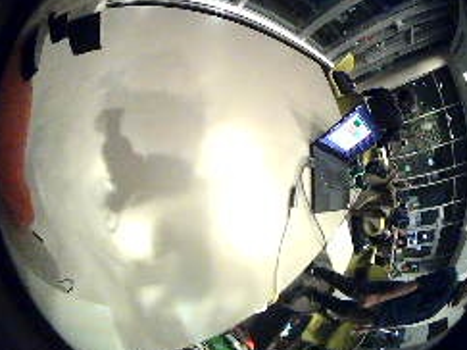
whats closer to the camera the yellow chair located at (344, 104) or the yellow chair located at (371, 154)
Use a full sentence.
Measured from the camera, the closer of the yellow chair located at (344, 104) and the yellow chair located at (371, 154) is the yellow chair located at (344, 104).

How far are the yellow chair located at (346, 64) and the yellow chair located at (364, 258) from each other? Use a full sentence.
The real-world distance between the yellow chair located at (346, 64) and the yellow chair located at (364, 258) is approximately 3.197 metres.

